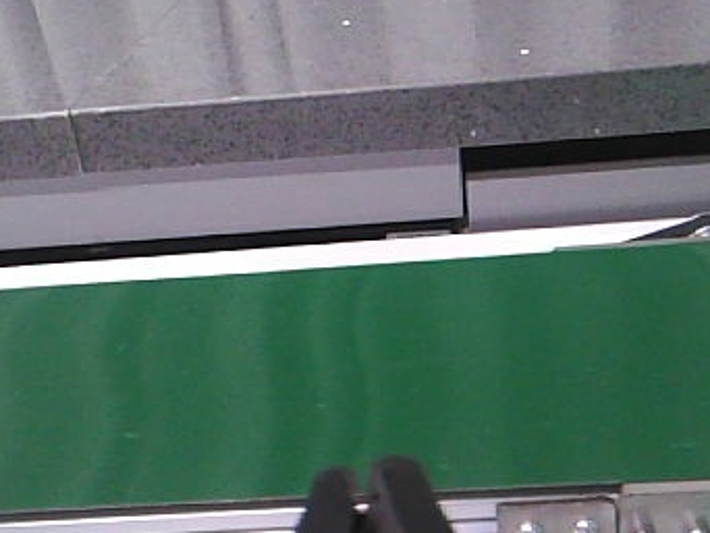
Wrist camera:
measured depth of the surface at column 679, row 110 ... 57.3cm
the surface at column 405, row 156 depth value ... 60.5cm
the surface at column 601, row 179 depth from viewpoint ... 61.2cm
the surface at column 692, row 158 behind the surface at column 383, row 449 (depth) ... 28.4cm
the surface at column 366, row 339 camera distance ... 38.2cm
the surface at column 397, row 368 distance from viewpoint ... 36.3cm
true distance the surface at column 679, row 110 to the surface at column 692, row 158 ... 4.3cm
